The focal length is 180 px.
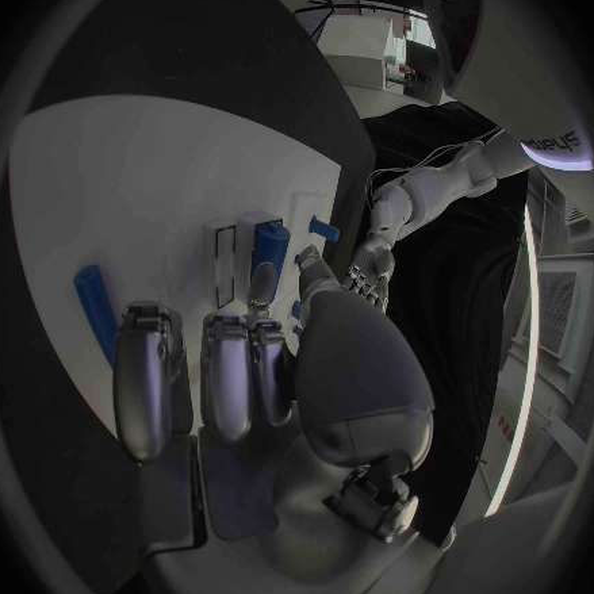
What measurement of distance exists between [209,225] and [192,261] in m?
0.023

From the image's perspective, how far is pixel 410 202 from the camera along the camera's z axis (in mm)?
376

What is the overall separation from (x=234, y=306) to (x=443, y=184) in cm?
53.4

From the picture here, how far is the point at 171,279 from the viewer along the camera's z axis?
102mm

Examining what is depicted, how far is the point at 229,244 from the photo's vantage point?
12.7 cm

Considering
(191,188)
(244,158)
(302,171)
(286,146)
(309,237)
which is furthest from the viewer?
(309,237)

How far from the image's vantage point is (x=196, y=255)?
115 mm

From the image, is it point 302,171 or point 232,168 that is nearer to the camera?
point 232,168

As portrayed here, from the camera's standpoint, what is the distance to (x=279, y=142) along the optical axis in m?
0.143

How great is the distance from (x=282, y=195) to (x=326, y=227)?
0.085 m

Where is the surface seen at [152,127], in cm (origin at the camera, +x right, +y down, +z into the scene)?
(-7.2, -6.8, 5.8)

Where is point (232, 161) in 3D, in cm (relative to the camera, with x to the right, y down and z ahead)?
(-4.6, -7.7, 11.1)

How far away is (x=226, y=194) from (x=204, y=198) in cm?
1.9

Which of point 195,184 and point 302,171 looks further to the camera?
point 302,171

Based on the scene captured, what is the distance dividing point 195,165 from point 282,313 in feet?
0.698

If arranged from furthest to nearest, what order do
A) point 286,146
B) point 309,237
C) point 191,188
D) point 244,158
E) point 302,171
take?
point 309,237, point 302,171, point 286,146, point 244,158, point 191,188

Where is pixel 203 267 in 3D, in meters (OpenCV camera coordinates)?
(-0.069, -0.018, 0.124)

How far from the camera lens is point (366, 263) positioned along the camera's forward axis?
0.374 metres

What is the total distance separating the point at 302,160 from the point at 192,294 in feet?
0.525

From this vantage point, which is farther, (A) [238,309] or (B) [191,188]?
(A) [238,309]

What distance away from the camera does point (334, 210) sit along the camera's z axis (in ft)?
1.130

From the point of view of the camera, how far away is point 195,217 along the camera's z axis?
0.338 feet

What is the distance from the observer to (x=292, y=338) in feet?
1.233
